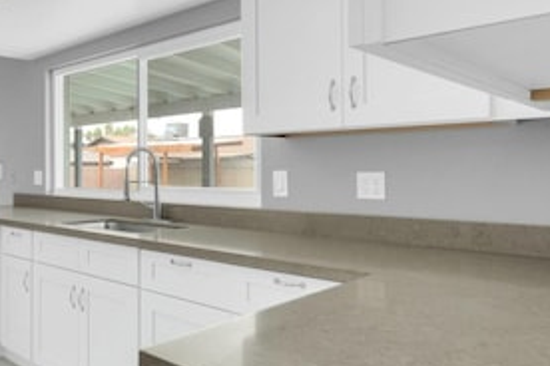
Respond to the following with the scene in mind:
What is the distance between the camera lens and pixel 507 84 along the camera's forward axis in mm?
998

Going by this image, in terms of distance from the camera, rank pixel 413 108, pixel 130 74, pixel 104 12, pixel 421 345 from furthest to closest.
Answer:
pixel 130 74 > pixel 104 12 > pixel 413 108 > pixel 421 345

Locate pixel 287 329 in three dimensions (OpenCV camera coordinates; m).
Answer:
(0.01, 0.27, 1.03)

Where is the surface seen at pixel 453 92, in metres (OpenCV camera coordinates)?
(0.53, -0.29, 1.89)

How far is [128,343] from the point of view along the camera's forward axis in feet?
7.67

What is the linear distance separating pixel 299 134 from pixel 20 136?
2592mm

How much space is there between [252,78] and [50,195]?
207 centimetres

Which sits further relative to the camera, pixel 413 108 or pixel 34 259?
pixel 34 259

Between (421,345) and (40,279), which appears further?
(40,279)

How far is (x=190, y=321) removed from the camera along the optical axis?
2126mm

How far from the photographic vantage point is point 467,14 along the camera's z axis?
1.88 feet

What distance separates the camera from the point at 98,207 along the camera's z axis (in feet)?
11.1

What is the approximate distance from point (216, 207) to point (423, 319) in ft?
5.79

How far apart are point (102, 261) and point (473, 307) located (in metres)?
1.64

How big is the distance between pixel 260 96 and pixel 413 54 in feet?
5.50

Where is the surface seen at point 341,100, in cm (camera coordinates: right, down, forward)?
(22, -31, 212)

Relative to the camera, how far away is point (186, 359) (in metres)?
0.85

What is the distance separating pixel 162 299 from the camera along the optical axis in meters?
2.20

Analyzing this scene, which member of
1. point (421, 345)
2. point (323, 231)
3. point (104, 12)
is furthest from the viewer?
point (104, 12)

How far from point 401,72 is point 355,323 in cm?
111

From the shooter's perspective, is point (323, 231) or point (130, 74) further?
point (130, 74)

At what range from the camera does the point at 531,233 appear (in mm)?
2066

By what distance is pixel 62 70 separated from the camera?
12.2ft
